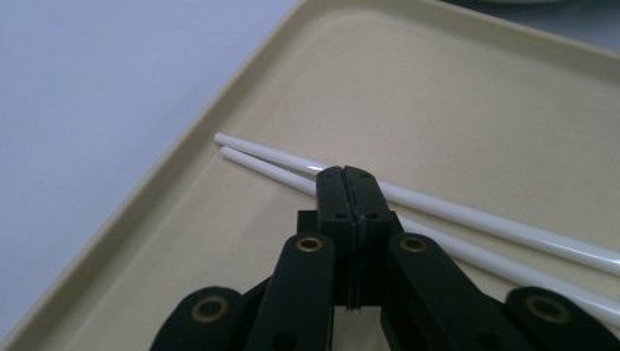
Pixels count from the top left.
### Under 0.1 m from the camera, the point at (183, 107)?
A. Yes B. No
B. No

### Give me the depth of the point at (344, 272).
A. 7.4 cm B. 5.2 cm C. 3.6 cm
A. 7.4 cm

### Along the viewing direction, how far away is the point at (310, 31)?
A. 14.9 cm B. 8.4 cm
A. 14.9 cm

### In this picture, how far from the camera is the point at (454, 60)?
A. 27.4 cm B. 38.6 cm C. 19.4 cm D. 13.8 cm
D. 13.8 cm

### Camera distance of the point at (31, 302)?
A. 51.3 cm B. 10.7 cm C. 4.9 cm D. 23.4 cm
B. 10.7 cm

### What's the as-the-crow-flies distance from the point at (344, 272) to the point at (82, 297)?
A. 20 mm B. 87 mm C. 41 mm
B. 87 mm

